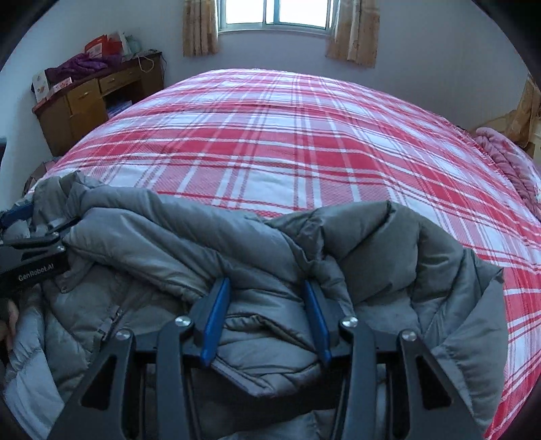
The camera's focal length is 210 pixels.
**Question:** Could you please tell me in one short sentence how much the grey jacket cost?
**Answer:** I'm sorry, but the photo can't show what the jacket cost.

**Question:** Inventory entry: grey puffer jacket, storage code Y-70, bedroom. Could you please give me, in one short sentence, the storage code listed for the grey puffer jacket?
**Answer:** The storage code listed for the jacket is Y-70.

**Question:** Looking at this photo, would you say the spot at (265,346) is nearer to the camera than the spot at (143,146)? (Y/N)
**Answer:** Y.

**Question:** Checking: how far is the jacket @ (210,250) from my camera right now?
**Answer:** Looks like 113 mm.

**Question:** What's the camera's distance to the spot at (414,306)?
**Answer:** Roughly 98 mm from the viewpoint.

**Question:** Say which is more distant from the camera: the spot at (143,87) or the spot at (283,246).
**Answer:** I'd go with the spot at (143,87).

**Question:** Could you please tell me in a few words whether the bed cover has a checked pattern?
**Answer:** Yes, it is checked.

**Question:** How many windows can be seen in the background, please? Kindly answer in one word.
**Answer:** One

